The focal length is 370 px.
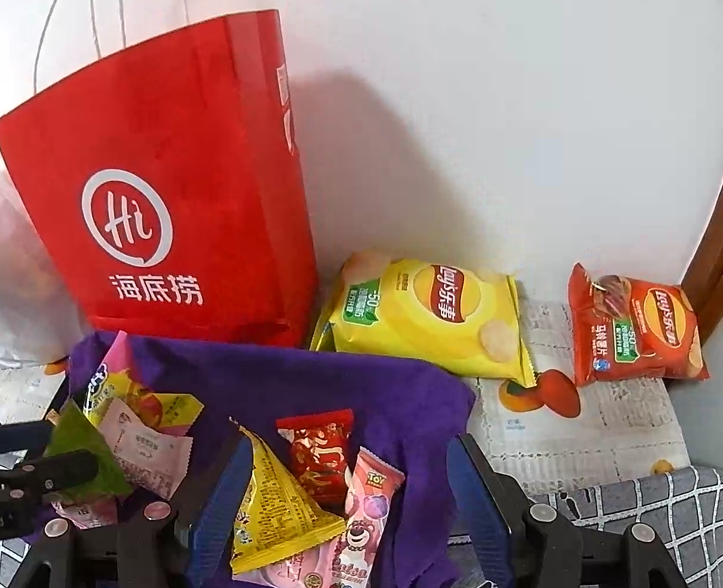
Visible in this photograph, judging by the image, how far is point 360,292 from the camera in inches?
12.14

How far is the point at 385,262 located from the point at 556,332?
195 millimetres

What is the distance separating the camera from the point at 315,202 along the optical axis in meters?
0.338

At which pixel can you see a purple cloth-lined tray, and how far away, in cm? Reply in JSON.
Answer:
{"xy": [343, 380], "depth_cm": 27.4}

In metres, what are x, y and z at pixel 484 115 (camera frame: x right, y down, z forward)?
(0.104, -0.154, 0.274)

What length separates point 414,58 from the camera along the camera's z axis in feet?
0.819

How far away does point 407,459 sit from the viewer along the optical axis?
0.754 feet

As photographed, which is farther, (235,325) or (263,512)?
(235,325)

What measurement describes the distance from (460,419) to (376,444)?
0.063 meters

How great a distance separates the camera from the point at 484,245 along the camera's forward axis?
13.87 inches

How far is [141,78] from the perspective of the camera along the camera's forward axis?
14.8 cm

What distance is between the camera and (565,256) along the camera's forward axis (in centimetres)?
34.9

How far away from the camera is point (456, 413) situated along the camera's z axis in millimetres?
244

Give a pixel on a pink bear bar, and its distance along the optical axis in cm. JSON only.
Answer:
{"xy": [355, 553], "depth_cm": 17.3}

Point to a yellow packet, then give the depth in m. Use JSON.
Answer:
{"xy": [278, 511], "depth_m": 0.169}

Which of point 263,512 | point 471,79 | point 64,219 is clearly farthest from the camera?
point 471,79

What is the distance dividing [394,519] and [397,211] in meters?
0.259

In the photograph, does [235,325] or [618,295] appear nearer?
[235,325]

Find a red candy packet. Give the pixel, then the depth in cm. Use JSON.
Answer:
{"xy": [323, 452], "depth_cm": 22.6}

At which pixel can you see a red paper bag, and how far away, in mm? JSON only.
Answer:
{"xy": [164, 207], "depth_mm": 210}

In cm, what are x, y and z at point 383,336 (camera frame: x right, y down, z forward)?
(1.8, 3.4, 28.8)

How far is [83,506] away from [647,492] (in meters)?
0.430
